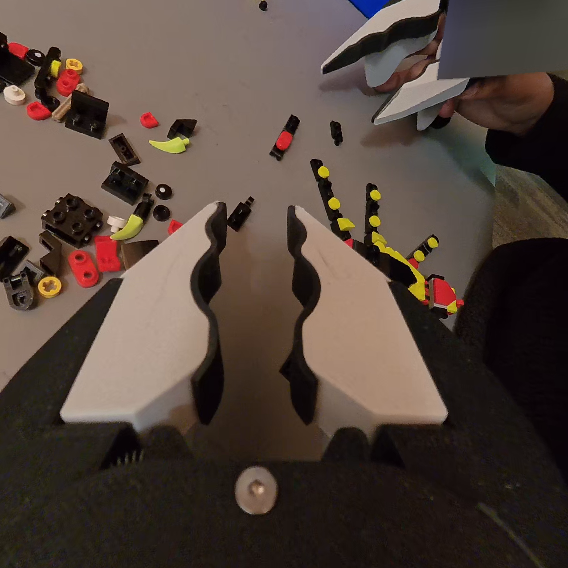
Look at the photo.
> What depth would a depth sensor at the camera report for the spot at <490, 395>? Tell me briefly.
Its depth is about 7.2 cm.
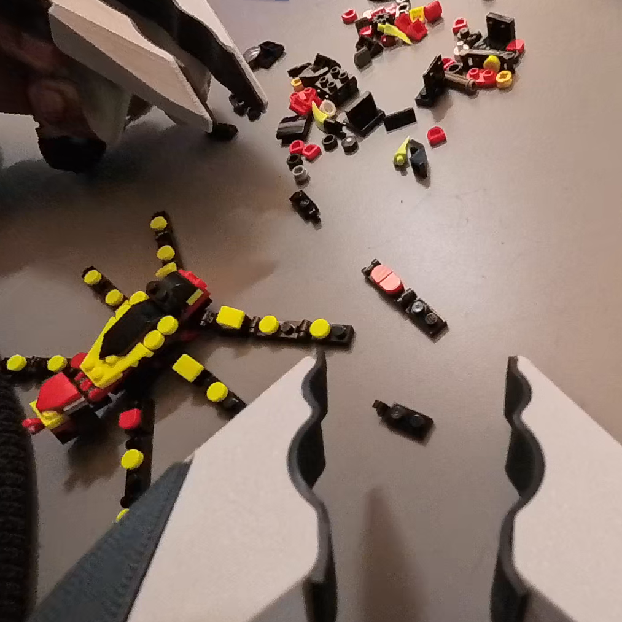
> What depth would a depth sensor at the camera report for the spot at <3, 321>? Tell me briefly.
Its depth is about 30.5 cm.
